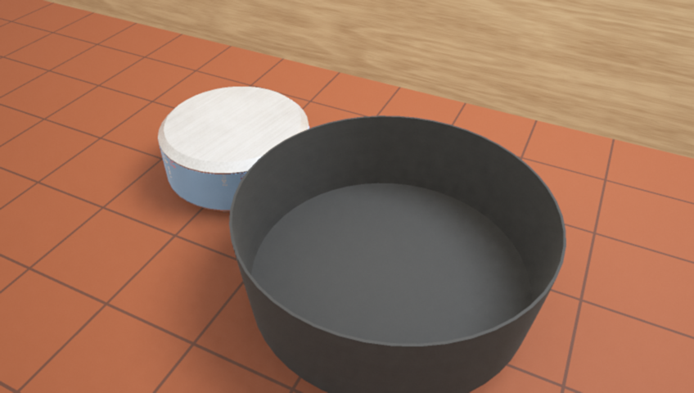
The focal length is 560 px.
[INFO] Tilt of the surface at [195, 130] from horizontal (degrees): 0
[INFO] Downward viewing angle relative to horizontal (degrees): 41
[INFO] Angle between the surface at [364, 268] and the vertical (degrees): 90
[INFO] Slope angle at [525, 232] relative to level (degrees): 85
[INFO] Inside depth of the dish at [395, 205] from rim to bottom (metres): 0.043
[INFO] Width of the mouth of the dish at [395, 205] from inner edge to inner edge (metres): 0.142
